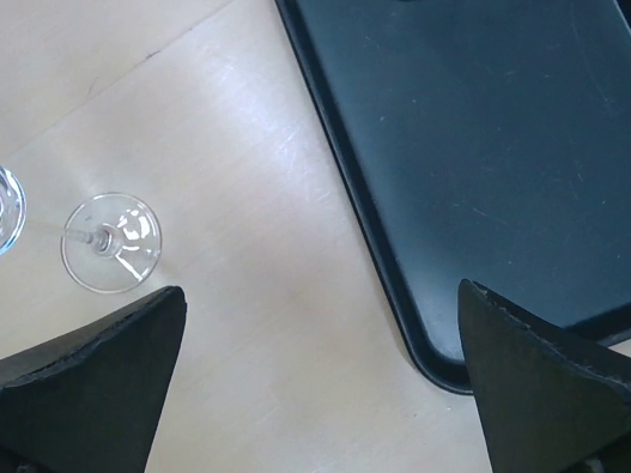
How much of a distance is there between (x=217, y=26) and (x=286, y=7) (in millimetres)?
57

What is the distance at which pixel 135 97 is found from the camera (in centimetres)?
33.8

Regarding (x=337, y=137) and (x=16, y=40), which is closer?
(x=337, y=137)

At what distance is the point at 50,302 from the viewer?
32.4 centimetres

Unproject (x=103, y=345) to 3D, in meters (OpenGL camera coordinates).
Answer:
(-0.044, -0.023, -0.100)

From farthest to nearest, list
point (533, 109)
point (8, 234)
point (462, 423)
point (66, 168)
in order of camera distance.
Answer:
point (66, 168)
point (533, 109)
point (462, 423)
point (8, 234)

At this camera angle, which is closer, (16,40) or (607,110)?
(607,110)

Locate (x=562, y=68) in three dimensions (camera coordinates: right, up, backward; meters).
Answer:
(0.170, 0.115, -0.315)

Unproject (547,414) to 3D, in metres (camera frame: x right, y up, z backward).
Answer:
(0.042, -0.033, -0.084)

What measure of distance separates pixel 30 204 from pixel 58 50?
113 mm

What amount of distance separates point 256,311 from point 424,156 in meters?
0.152

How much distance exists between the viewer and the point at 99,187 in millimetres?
332

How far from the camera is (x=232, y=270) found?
12.48 inches

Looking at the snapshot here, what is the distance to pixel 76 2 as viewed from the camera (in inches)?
13.82

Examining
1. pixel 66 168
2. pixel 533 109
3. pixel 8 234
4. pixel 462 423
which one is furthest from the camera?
pixel 66 168

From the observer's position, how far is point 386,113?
0.321 m

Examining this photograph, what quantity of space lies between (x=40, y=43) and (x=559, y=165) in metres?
0.378

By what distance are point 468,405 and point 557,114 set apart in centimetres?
20.2

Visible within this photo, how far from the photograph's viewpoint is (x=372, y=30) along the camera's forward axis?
1.082 feet

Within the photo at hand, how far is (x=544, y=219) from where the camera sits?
30.4 centimetres

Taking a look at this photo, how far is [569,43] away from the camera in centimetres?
31.7

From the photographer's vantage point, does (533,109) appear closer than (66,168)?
Yes

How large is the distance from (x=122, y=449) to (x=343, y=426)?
0.213 meters
